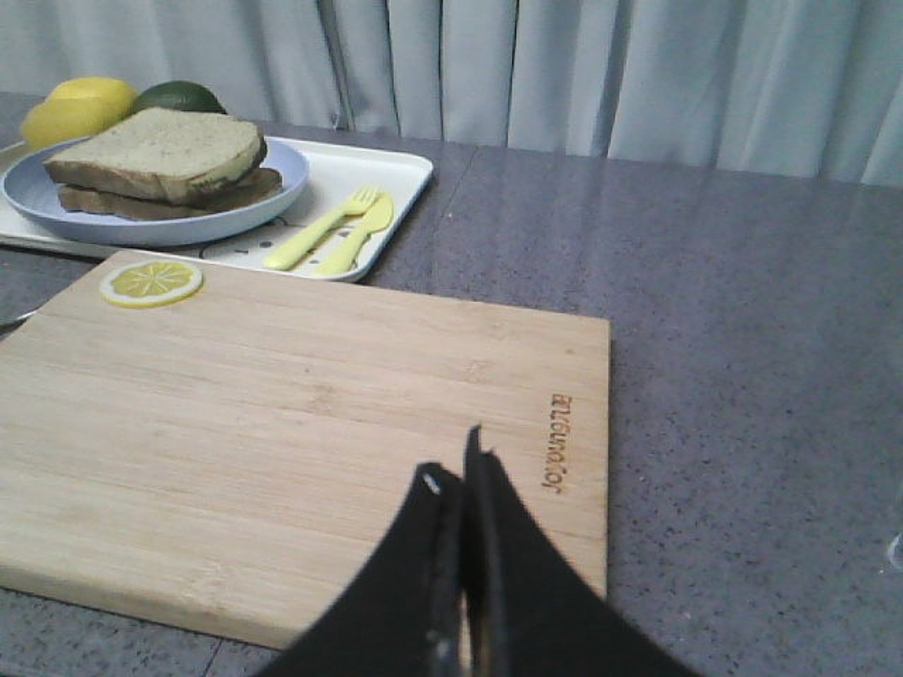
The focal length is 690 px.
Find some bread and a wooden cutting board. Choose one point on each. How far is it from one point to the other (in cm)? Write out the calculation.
Bread: at (164, 155), depth: about 50.8 cm
Wooden cutting board: at (212, 452), depth: about 31.5 cm
Difference in the image plane: about 20.5 cm
Depth difference = 50.8 - 31.5 = 19.3 cm
Distance = sqrt(difference in the image plane^2 + depth difference^2) = sqrt(20.5^2 + 19.3^2) = 28.2 cm
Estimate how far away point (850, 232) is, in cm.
60.4
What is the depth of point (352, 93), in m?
0.762
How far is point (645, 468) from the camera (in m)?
0.342
